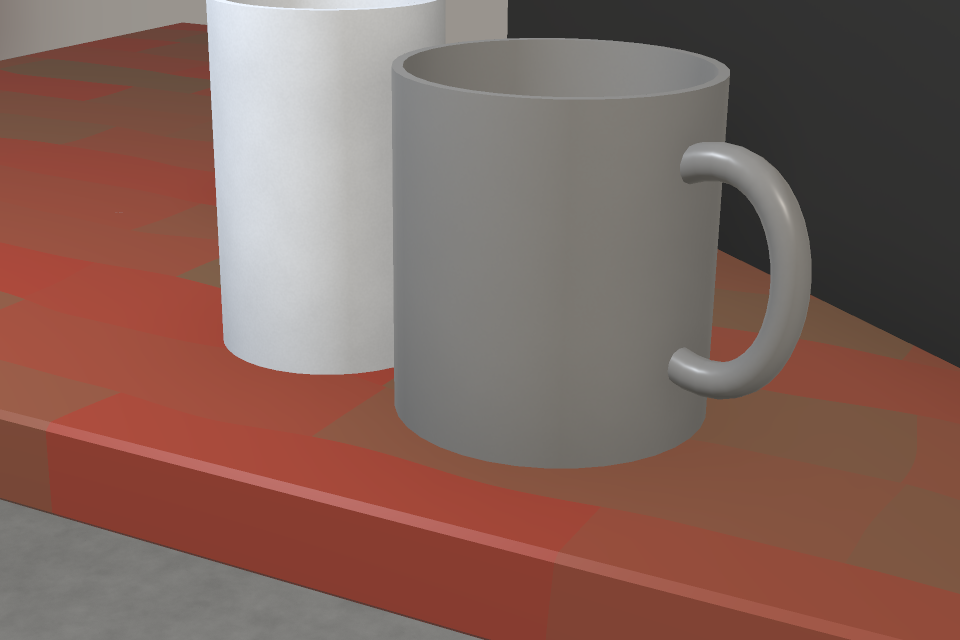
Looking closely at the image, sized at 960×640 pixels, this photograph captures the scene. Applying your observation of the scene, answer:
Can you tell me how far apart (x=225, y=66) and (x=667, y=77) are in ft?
0.42

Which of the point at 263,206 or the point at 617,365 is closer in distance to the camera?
the point at 617,365

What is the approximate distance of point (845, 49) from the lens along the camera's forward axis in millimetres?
490

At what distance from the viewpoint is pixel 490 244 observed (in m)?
0.37

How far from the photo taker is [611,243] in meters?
0.37

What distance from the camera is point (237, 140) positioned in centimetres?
43.4

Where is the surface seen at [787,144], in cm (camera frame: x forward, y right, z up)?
(52.6, 11.1, 6.3)

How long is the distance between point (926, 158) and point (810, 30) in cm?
7.1

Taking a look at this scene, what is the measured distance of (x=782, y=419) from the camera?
0.42 m

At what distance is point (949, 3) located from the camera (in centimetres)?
44.3

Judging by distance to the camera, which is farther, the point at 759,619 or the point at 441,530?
the point at 441,530

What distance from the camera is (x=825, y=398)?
1.432ft

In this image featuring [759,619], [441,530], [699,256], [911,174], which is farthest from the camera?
[911,174]

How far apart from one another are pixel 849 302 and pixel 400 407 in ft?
0.58

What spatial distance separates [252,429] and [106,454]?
0.133 ft

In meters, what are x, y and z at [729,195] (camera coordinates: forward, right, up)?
(0.564, 0.096, 0.048)

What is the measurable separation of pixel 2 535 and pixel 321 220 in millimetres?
2029

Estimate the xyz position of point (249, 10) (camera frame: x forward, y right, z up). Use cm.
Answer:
(41.6, -6.6, 8.8)

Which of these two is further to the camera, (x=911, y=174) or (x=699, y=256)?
(x=911, y=174)

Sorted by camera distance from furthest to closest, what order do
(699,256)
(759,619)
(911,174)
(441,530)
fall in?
(911,174) → (699,256) → (441,530) → (759,619)

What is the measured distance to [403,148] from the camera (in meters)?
0.39

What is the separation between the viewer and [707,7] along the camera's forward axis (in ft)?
1.84
